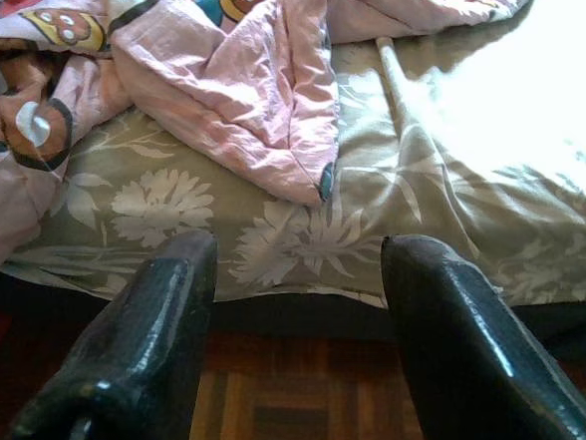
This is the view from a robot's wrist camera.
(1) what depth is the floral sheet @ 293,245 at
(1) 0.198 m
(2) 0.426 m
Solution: (2)
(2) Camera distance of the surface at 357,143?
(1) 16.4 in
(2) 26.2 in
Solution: (1)
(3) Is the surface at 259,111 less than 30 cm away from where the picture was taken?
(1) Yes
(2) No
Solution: (2)
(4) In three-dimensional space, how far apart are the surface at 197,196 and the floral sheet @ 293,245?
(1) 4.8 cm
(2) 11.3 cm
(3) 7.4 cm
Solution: (2)
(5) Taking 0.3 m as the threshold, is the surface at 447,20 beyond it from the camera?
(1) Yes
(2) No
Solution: (1)
